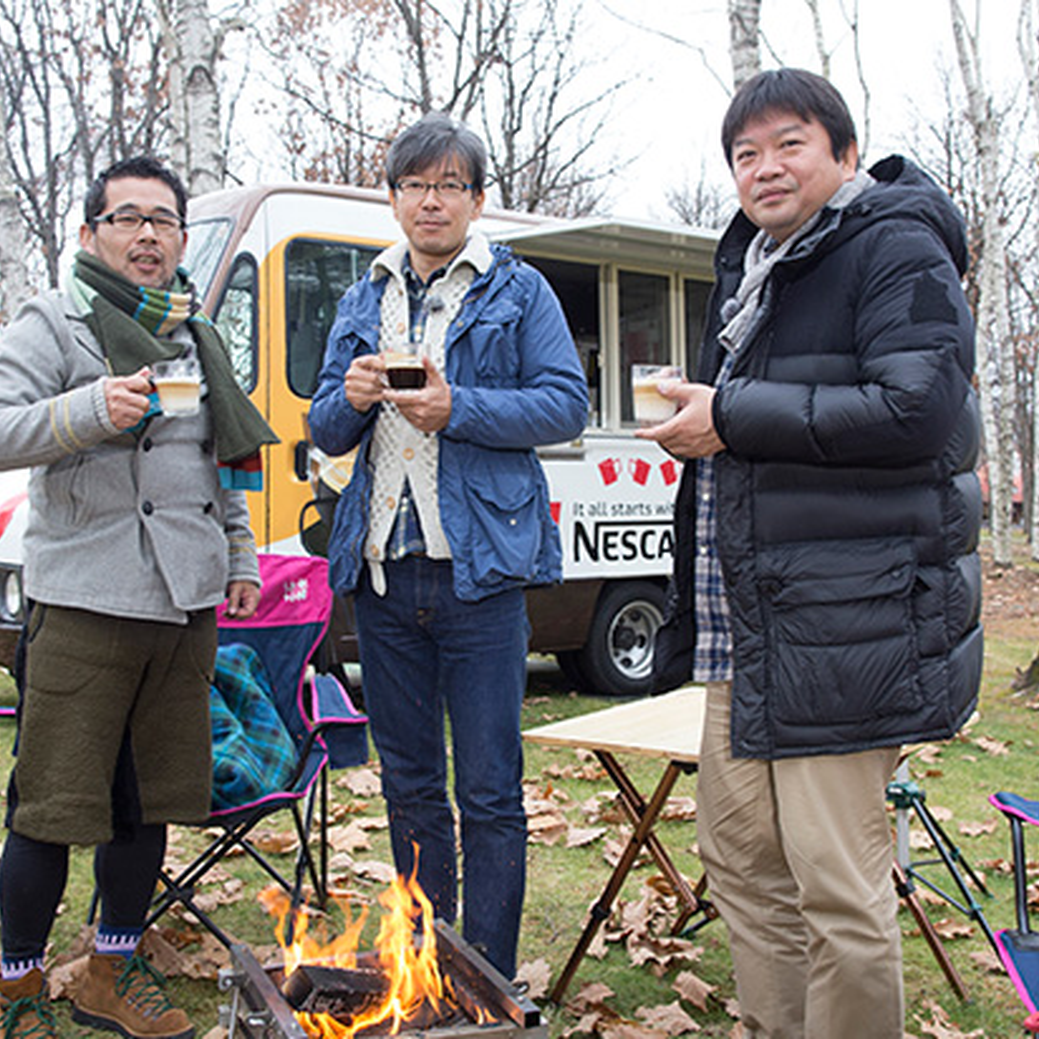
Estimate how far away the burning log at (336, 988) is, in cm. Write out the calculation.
Endpoints: (282, 990), (386, 994)
Physical size ~ 18.9 cm
Size in the image = sqrt((386 - 282)**2 + (994 - 990)**2) = 104 px
Focal length ~ 1150 px
Depth = focal length * physical size / size in the image = 1150 * 18.9 / 104 = 209.0 cm
